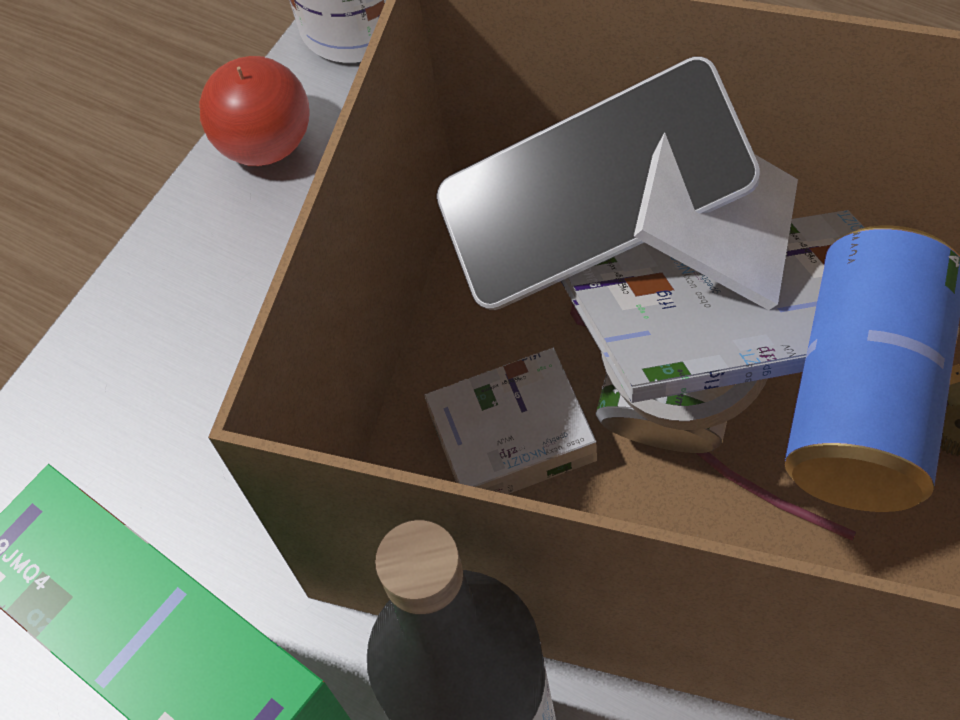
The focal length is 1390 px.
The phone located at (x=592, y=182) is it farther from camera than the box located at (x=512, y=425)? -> No
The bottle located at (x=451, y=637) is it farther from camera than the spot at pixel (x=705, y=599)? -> No
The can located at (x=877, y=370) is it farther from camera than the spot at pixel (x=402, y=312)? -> No
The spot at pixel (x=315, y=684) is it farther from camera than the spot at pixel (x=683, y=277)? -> No
